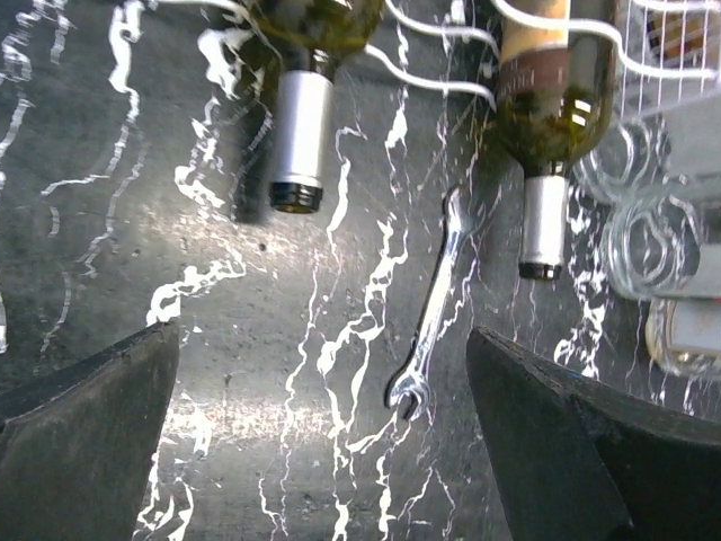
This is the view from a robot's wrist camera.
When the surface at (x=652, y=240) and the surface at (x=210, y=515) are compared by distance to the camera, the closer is the surface at (x=210, y=515).
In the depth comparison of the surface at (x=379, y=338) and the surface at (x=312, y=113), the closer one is the surface at (x=312, y=113).
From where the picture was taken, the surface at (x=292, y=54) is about 24.7 cm away.
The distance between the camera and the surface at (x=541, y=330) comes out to 40.7 cm.
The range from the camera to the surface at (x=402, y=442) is 34.1 cm.
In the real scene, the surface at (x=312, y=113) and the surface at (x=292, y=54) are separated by 3.2 cm, point to point.
